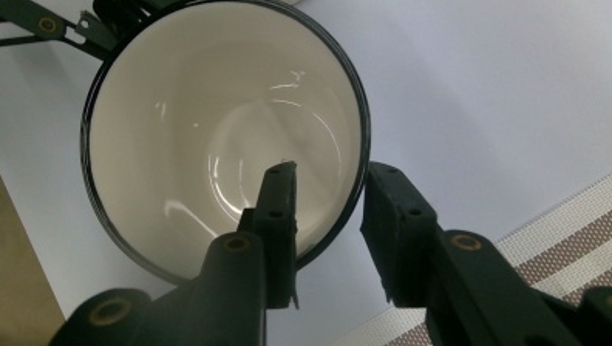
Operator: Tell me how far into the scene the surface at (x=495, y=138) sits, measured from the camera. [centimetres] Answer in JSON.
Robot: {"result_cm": 18.3}
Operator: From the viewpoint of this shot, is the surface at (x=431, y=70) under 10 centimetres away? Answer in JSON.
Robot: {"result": false}
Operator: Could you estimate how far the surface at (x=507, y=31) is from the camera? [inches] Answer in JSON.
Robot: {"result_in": 7.4}
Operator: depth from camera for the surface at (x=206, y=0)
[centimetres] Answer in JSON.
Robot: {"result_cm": 10.4}
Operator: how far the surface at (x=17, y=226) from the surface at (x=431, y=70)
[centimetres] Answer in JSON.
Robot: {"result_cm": 32.1}
